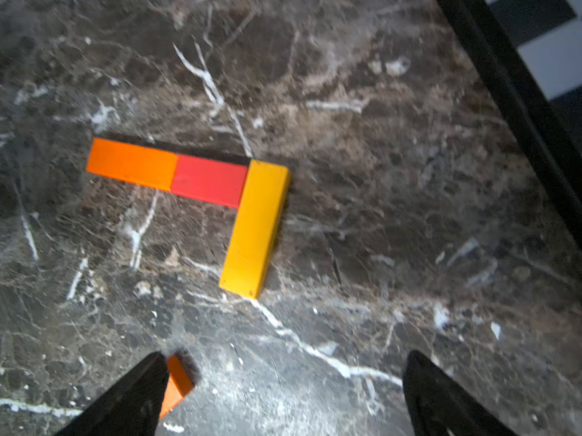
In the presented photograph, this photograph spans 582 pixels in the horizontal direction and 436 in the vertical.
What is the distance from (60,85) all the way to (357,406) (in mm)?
383

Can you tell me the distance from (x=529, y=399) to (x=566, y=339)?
4.0cm

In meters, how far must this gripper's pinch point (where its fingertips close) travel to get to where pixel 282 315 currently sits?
0.09

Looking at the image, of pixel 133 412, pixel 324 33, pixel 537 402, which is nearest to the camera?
pixel 133 412

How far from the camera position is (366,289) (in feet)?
0.56

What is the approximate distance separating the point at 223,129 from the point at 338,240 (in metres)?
0.13

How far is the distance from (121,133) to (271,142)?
147mm

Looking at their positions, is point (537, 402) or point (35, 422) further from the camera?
point (35, 422)

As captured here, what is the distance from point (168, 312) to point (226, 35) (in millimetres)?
226

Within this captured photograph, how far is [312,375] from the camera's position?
169 mm

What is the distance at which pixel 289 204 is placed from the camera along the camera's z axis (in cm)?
18.7

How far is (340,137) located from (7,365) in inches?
14.09

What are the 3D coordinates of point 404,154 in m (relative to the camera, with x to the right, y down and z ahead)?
(0.080, -0.042, 0.178)

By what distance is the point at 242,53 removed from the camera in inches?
8.31

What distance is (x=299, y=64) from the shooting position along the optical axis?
0.20 meters

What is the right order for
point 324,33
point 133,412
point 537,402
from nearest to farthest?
1. point 133,412
2. point 537,402
3. point 324,33

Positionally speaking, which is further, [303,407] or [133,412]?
[303,407]

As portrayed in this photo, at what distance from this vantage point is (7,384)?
21.3cm

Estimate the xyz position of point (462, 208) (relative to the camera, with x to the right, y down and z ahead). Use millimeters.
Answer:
(113, -6, 167)

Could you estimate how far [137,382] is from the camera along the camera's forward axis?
0.07 meters

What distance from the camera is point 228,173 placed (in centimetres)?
18.4

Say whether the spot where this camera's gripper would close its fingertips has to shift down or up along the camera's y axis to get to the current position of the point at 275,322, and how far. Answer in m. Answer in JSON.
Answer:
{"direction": "down", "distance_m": 0.019}

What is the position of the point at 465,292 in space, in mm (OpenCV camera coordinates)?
(111, 45, 160)

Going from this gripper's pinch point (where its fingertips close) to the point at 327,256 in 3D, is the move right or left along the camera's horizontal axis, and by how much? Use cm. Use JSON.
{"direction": "right", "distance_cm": 2.9}

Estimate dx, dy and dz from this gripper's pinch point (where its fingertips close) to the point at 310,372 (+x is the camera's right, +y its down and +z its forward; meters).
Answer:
(0.017, 0.048, 0.076)

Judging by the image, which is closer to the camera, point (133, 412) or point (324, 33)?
point (133, 412)

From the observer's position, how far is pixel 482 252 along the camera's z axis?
0.530 feet
